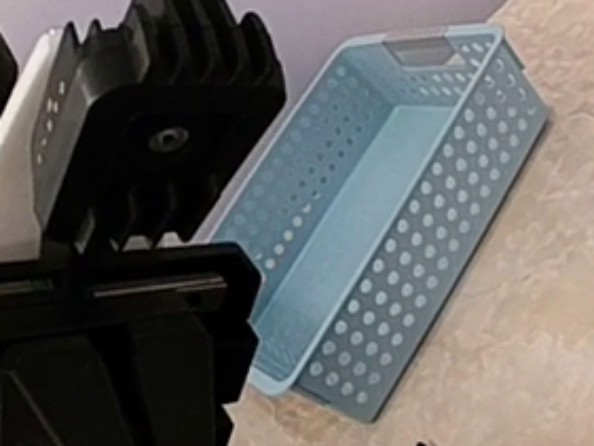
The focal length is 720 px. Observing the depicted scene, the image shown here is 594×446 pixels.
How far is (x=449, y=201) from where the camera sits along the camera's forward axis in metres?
0.467

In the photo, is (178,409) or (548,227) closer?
(178,409)

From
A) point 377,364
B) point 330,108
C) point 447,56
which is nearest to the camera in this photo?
point 377,364

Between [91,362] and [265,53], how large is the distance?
0.076 meters

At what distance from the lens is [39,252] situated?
6.54 inches

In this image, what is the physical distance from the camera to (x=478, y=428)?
0.404m

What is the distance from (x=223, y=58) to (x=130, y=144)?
0.020m

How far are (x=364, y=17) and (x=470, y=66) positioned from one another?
173 millimetres

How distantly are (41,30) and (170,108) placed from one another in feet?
1.793

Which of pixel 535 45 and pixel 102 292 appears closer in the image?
pixel 102 292

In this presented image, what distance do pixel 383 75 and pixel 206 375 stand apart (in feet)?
1.686

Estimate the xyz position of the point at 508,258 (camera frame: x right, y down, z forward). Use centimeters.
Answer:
(14.1, 2.3, 46.7)

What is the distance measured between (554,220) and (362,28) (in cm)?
31.1

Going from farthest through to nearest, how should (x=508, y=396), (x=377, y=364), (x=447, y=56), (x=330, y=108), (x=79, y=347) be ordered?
(x=330, y=108)
(x=447, y=56)
(x=377, y=364)
(x=508, y=396)
(x=79, y=347)

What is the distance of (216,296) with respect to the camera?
7.25 inches

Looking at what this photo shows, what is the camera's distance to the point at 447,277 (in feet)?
1.572

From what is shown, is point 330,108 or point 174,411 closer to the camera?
point 174,411

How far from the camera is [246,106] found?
114 millimetres

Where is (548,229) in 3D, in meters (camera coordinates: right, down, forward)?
(0.166, 0.003, 0.456)

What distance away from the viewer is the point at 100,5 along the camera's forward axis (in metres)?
0.598

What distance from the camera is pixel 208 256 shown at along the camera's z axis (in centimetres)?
18.9

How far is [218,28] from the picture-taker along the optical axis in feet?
0.358

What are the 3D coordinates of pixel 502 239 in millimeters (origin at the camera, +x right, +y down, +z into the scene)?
(141, 11, 482)
